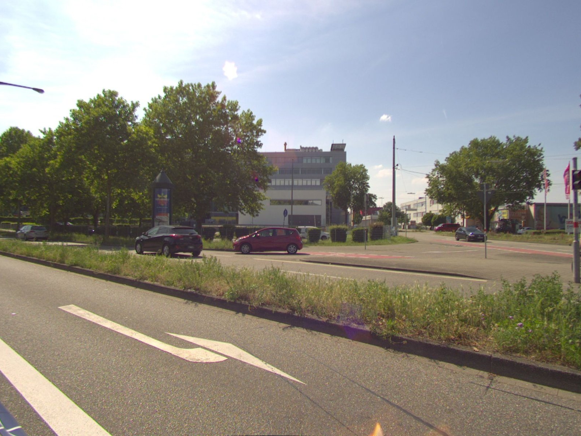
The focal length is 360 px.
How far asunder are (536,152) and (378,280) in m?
85.3

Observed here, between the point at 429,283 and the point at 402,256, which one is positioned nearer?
the point at 429,283

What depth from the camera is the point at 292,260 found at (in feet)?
54.4

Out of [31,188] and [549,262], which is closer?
[549,262]

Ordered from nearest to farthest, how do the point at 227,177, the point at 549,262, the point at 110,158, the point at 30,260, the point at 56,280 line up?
the point at 56,280 < the point at 30,260 < the point at 549,262 < the point at 110,158 < the point at 227,177

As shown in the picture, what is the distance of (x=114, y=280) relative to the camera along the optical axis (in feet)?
27.6

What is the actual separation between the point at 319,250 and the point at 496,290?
53.1 ft

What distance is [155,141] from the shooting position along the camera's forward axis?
31947mm

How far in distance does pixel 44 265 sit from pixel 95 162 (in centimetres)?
2052

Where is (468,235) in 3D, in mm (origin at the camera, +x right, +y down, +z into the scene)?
(18023, 1780, 37683)

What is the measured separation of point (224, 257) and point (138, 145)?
15982mm

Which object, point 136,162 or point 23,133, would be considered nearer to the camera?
point 136,162

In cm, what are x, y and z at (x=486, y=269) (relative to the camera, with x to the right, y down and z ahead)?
(688, 177, 1314)

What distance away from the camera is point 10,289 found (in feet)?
25.4

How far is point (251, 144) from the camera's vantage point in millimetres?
35108

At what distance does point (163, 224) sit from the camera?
2541 cm

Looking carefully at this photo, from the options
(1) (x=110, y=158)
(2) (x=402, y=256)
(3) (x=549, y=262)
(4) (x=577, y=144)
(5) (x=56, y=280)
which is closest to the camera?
(5) (x=56, y=280)

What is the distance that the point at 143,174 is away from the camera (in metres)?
33.0

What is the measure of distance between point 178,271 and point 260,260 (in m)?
8.32

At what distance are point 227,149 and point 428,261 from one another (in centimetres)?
2319

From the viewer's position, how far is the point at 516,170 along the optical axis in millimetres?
76651

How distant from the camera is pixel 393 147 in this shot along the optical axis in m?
37.1

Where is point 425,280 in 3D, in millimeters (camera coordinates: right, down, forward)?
(3757, 1701, 10334)
